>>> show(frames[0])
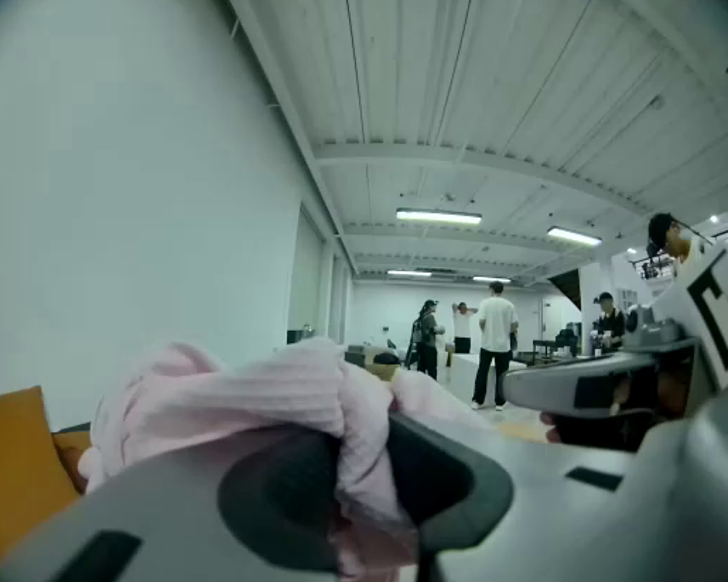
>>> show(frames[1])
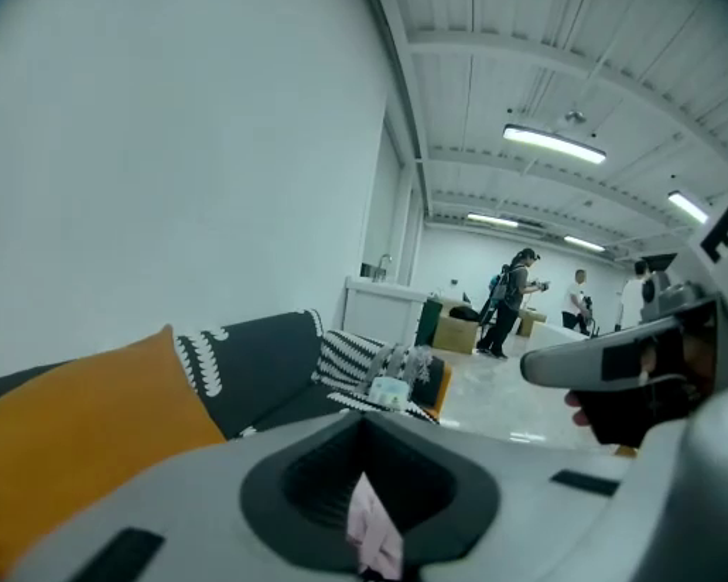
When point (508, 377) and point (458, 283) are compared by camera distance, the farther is point (458, 283).
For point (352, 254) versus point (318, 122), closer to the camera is point (318, 122).
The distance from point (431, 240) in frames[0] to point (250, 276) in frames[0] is 3.16 m.
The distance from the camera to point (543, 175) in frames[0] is 1.69 m.
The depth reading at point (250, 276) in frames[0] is 1.35 m.
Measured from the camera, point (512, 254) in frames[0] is 3.85 m away.
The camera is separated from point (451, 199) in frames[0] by 2.14 m.
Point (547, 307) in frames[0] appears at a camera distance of 4.17 m.
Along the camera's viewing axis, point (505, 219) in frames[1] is 3.56 m out.
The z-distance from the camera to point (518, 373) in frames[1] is 1.91 m.
